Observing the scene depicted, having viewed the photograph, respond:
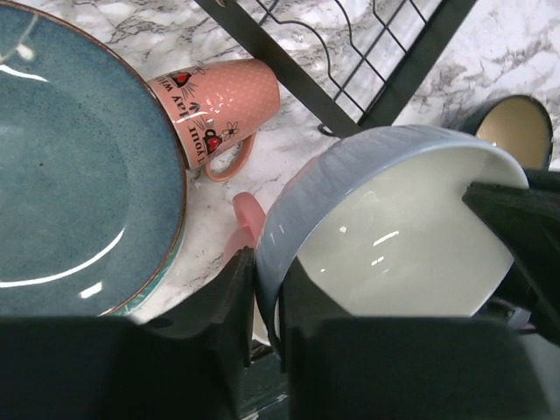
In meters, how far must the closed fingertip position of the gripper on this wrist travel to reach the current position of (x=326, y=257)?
0.040

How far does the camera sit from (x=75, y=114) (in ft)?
0.741

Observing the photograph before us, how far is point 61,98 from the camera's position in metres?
0.220

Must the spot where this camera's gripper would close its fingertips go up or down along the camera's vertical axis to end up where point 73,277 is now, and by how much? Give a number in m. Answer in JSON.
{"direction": "down", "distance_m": 0.028}

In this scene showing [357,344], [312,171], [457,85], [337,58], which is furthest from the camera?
[457,85]

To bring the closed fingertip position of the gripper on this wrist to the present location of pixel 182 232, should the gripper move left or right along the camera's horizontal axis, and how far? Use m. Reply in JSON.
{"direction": "left", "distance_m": 0.073}

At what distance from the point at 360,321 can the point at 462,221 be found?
0.509ft

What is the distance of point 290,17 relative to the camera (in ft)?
0.993

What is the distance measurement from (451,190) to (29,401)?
0.168 metres

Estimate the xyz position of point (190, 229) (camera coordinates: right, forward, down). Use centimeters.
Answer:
(-8.5, 31.3, 1.4)

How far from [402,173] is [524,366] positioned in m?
0.139

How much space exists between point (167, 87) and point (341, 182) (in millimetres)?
170

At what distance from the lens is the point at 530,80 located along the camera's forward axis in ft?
1.403

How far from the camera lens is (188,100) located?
22.6 cm

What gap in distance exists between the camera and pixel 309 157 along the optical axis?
340 mm

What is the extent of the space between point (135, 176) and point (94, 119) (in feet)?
0.149

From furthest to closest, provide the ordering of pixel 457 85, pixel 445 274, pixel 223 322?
pixel 457 85 > pixel 445 274 > pixel 223 322

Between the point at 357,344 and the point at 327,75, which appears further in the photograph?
the point at 327,75

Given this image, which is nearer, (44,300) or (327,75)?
(44,300)

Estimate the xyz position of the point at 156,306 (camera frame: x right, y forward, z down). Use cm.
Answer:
(-11.8, 31.7, 8.6)

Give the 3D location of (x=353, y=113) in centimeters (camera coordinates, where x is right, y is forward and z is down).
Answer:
(7.1, 34.6, -10.2)

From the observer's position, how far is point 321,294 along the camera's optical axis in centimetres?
9.2

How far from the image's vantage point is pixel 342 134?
300 millimetres

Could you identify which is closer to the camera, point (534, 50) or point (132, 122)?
point (132, 122)

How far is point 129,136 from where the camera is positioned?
0.238 metres

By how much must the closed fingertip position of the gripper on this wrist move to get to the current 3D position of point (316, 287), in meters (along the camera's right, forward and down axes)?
(0.016, -0.051, 0.002)

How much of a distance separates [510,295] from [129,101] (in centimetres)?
48.8
